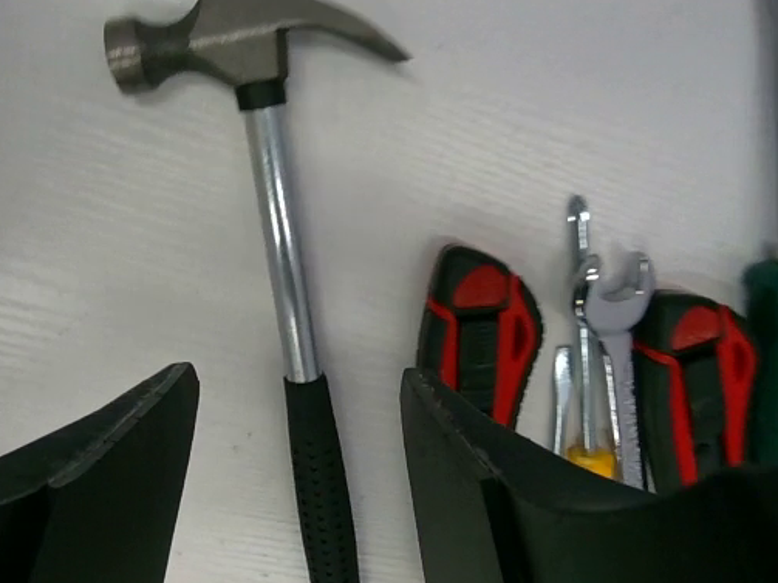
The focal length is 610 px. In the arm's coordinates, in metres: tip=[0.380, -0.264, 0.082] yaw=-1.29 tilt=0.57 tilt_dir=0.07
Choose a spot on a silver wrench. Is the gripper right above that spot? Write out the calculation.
Silver wrench: pixel (613, 311)
Going straight down, the gripper lands at: (282, 309)
Gap right in the picture ≈ 0.110 m
Gap up in the picture ≈ -0.002 m
Picture right, in the arm's axes = (cos(yaw), sin(yaw)) = (cos(-1.29), sin(-1.29)) = (0.277, -0.961)
Picture up, in the arm's axes = (-sin(yaw), cos(yaw)) = (0.961, 0.277)
Move = gap right · picture right + gap up · picture up = 0.110 · (0.277, -0.961) + (-0.002) · (0.961, 0.277) = (0.029, -0.106) m
Target = tip + move = (0.380, -0.264) + (0.029, -0.106) = (0.409, -0.370) m
Length of the move = √(0.029² + (-0.106)²) = 0.110 m
Lined up (within 0.02 m)? 0.110 ≥ 0.02, so no
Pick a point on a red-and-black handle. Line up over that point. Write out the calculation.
Red-and-black handle: pixel (483, 322)
Going straight down, the gripper lands at: (282, 309)
Gap right in the picture ≈ 0.062 m
Gap up in the picture ≈ -0.001 m
Picture right, in the arm's axes = (cos(yaw), sin(yaw)) = (cos(-1.29), sin(-1.29)) = (0.277, -0.961)
Picture up, in the arm's axes = (-sin(yaw), cos(yaw)) = (0.961, 0.277)
Move = gap right · picture right + gap up · picture up = 0.062 · (0.277, -0.961) + (-0.001) · (0.961, 0.277) = (0.016, -0.060) m
Target = tip + move = (0.380, -0.264) + (0.016, -0.060) = (0.396, -0.324) m
Length of the move = √(0.016² + (-0.060)²) = 0.062 m
Lined up before moving (within 0.02 m)? 0.062 ≥ 0.02, so no
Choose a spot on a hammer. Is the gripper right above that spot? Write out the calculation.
Hammer: pixel (231, 37)
Going straight down, the gripper lands at: (282, 309)
Gap right in the picture ≈ -0.013 m
Gap up in the picture ≈ 0.081 m
Picture right, in the arm's axes = (cos(yaw), sin(yaw)) = (cos(-1.29), sin(-1.29)) = (0.277, -0.961)
Picture up, in the arm's axes = (-sin(yaw), cos(yaw)) = (0.961, 0.277)
Move = gap right · picture right + gap up · picture up = -0.013 · (0.277, -0.961) + 0.081 · (0.961, 0.277) = (0.074, 0.035) m
Target = tip + move = (0.380, -0.264) + (0.074, 0.035) = (0.454, -0.229) m
Length of the move = √(0.074² + 0.035²) = 0.082 m
Lined up (within 0.02 m)? 0.082 ≥ 0.02, so no
